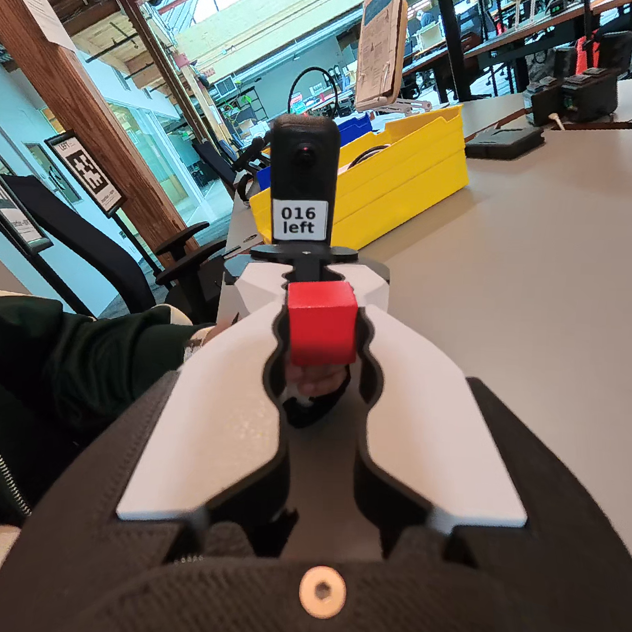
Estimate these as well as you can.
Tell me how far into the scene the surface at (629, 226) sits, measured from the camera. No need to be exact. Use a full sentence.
From the viewpoint of this photo, the surface at (629, 226) is 31cm away.
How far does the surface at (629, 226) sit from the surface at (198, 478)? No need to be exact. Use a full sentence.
The vector from the surface at (198, 478) to the surface at (629, 226) has a length of 38cm.
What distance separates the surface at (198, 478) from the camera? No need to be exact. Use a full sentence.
The surface at (198, 478) sits 7cm from the camera.
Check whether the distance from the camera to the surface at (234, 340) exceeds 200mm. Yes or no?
No.
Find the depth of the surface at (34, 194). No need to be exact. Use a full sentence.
From where the picture was taken, the surface at (34, 194) is about 111cm away.
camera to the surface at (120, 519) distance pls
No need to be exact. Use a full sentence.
The surface at (120, 519) lies at roughly 6cm from the camera.
